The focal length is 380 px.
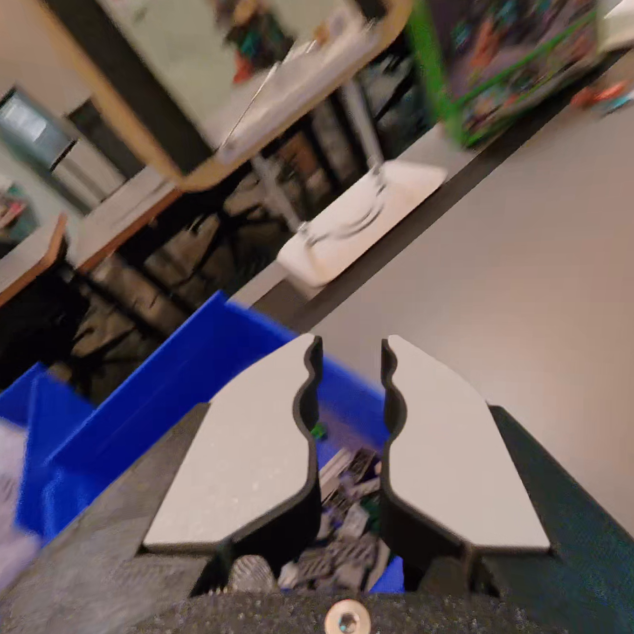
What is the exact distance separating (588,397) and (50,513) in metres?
0.39

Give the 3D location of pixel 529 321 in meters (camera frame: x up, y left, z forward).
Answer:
(-0.006, -0.175, 0.290)

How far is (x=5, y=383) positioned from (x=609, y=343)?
238.9 cm

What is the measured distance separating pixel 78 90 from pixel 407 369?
507.6cm

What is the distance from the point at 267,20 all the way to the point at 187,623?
50.9 cm

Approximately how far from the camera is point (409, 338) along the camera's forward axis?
1.146 ft

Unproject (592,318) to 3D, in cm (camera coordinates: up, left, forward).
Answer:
(-0.3, -20.8, 26.3)

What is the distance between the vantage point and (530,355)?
270mm

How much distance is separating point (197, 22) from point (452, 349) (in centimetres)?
40.2

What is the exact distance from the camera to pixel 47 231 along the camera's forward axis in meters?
1.85

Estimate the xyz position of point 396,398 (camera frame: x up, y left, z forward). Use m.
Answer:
(-0.022, -0.021, 0.093)

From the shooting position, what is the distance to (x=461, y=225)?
422 mm

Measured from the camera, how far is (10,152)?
13.129ft

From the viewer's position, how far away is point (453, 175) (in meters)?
0.50

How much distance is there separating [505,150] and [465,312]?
260 mm

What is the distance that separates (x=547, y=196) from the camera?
37.8 centimetres

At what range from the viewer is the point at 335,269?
1.605 feet

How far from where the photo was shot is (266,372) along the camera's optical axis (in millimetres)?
106
